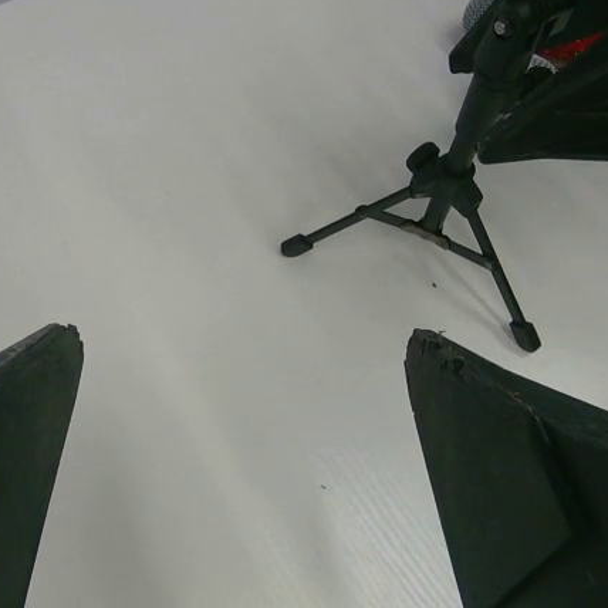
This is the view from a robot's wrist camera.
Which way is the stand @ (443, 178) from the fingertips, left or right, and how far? 11.7 cm to the right.
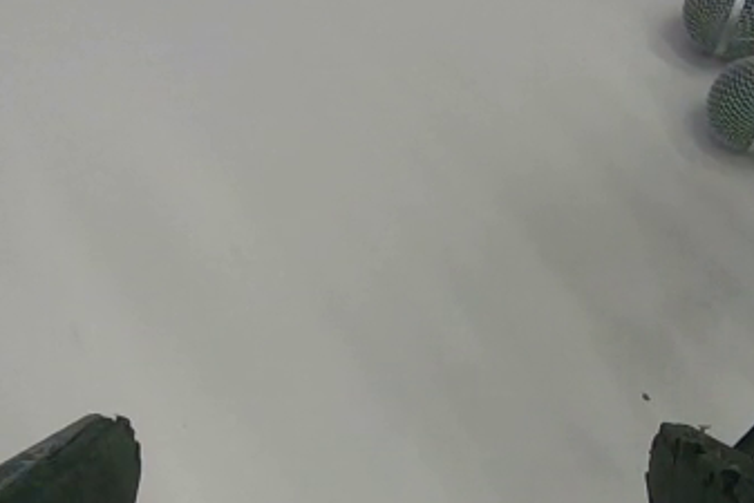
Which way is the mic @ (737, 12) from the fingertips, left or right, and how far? 18.3 cm to the right.
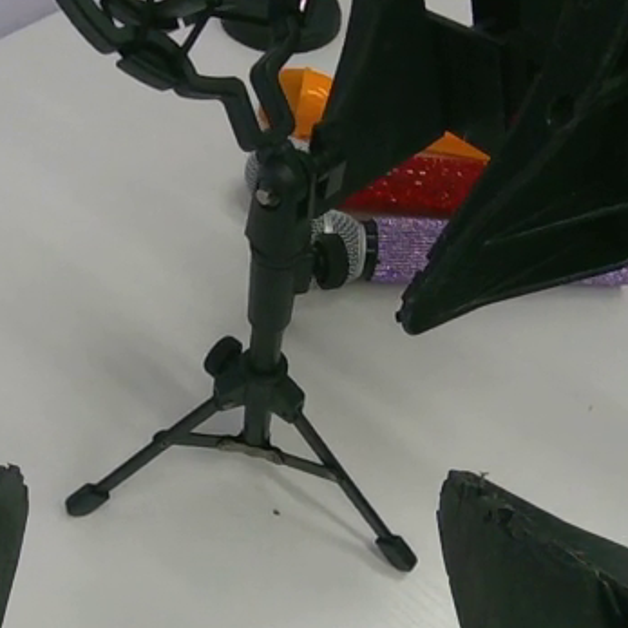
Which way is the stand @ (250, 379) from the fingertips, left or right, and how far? 0.7 cm to the right.
